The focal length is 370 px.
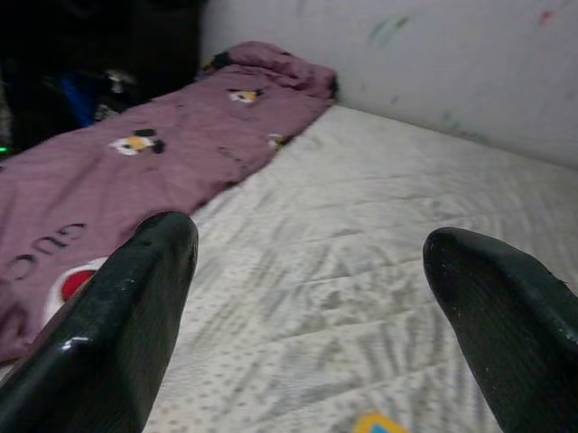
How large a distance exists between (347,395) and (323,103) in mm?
985

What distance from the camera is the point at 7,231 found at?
1.800ft

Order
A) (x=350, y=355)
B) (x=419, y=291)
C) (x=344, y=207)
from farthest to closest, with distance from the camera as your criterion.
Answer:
(x=344, y=207) → (x=419, y=291) → (x=350, y=355)

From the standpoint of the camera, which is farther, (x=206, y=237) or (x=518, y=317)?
(x=206, y=237)

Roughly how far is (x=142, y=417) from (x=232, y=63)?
4.585 feet

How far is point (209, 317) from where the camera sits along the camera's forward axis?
0.512 m

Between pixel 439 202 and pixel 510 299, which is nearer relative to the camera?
pixel 510 299

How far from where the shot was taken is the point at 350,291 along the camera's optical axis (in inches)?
23.18

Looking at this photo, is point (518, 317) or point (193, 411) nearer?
point (518, 317)

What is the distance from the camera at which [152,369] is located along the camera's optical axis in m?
0.073

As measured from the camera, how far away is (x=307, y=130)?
43.06 inches

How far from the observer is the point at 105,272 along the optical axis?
0.220 feet

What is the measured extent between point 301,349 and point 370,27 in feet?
3.568

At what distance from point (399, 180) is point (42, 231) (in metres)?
0.748

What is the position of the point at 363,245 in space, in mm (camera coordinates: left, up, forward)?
(-133, -54, 689)

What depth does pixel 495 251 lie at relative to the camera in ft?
0.253

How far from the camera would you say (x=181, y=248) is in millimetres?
88

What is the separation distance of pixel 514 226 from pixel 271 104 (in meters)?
0.747

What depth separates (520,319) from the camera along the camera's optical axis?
64mm

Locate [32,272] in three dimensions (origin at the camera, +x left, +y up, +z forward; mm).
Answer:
(351, -75, 491)

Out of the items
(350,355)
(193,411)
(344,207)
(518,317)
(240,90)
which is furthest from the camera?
(240,90)

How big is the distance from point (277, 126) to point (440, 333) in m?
0.677

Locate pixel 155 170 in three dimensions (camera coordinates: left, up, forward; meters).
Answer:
(0.283, 0.098, 0.758)
